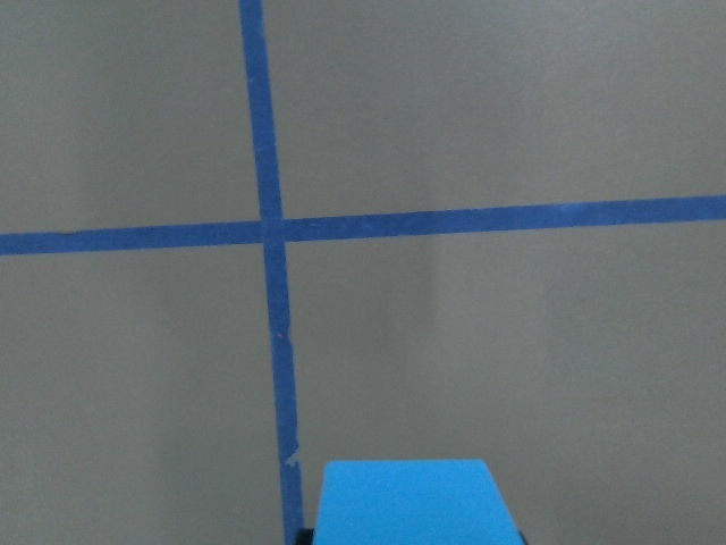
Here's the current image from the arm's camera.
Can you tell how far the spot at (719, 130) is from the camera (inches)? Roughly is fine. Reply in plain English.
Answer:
From the viewpoint of this photo, the spot at (719, 130) is 8 inches away.
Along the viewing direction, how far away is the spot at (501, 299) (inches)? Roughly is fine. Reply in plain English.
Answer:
From where the picture was taken, the spot at (501, 299) is about 9 inches away.
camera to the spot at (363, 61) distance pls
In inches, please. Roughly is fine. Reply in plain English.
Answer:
The z-distance from the camera to the spot at (363, 61) is 9 inches.
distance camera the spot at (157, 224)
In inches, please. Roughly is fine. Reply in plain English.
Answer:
Looking through the camera, the spot at (157, 224) is about 9 inches away.
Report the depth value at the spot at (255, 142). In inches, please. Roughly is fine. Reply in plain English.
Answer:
The camera is separated from the spot at (255, 142) by 9 inches.
